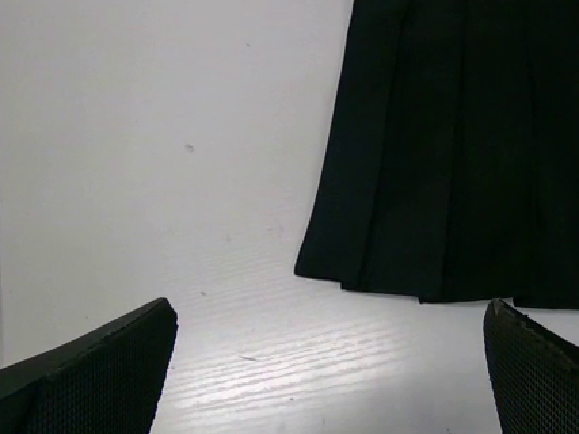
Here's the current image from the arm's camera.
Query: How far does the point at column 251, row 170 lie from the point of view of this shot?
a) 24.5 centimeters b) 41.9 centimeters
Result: b) 41.9 centimeters
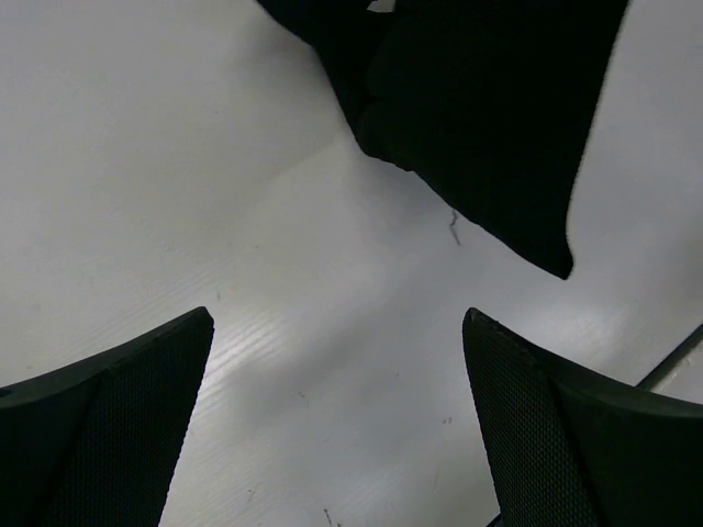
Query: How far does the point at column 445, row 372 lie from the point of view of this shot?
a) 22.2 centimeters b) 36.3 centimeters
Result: b) 36.3 centimeters
